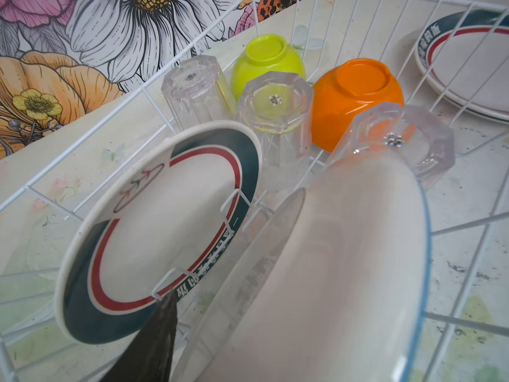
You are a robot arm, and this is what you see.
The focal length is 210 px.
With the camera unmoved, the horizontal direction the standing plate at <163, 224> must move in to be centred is right.
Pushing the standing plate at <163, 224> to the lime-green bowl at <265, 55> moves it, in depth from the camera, farther
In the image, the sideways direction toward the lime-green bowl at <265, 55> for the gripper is right.
